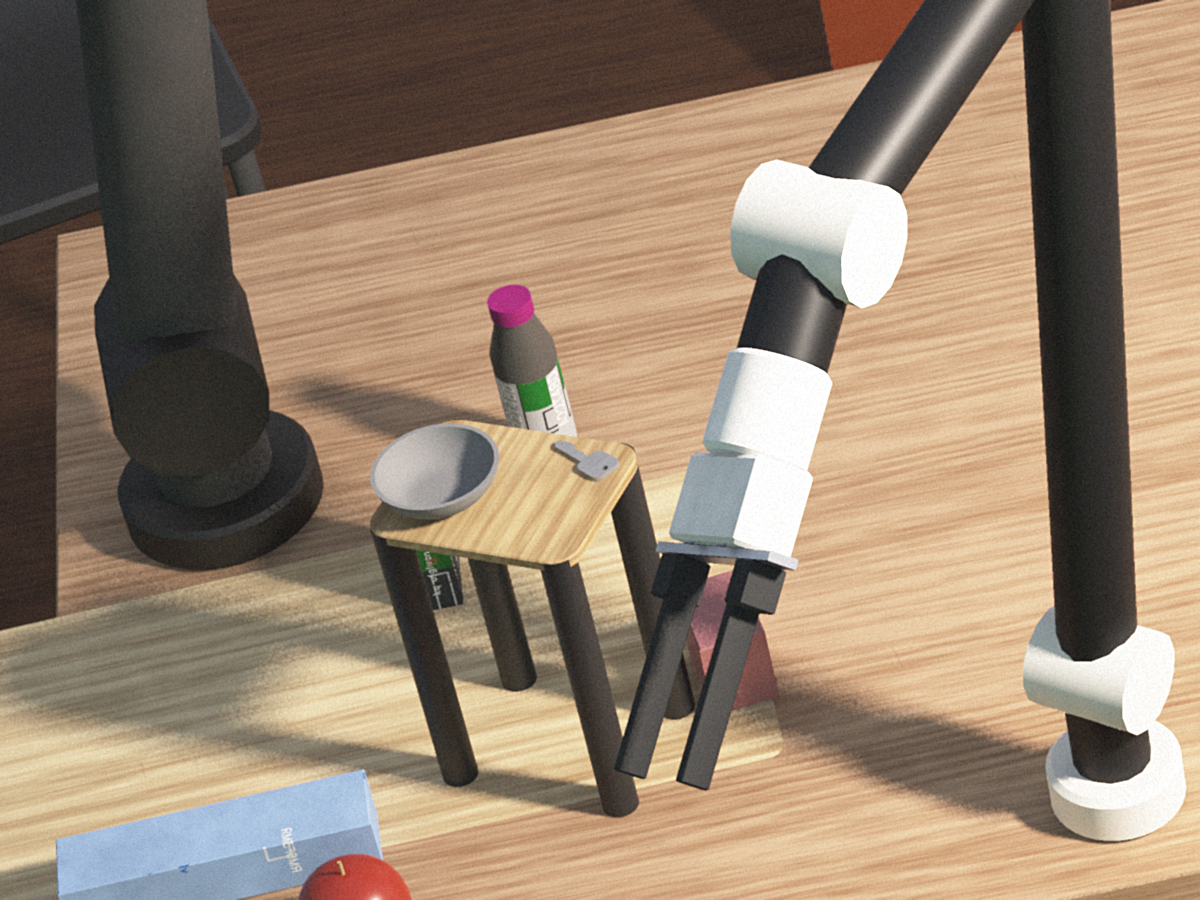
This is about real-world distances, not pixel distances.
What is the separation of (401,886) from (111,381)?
455mm

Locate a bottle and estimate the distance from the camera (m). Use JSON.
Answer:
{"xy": [527, 365], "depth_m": 2.943}

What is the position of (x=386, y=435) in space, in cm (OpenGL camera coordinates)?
(-15.0, 1.0, -307.4)

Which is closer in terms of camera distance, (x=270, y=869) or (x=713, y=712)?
(x=713, y=712)

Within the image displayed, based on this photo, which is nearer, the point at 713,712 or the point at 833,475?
the point at 713,712

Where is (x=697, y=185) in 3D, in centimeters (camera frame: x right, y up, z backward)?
(7.2, 19.6, -323.2)

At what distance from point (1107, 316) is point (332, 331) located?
34.47 inches

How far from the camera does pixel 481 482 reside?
2.661 meters

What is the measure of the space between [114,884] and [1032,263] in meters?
0.816

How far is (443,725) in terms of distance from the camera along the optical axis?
274.8 centimetres

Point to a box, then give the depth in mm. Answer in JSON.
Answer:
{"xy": [224, 845], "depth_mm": 2725}

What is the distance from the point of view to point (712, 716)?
2176 millimetres

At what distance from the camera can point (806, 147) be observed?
3.243m

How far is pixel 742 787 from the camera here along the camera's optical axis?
273.5 centimetres

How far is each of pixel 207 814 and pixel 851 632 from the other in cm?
43.1

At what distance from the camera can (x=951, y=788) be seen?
2700mm

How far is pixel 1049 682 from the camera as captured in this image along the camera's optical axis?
2.585 meters

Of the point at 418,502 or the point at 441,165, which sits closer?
the point at 418,502

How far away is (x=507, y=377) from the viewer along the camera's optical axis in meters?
2.952
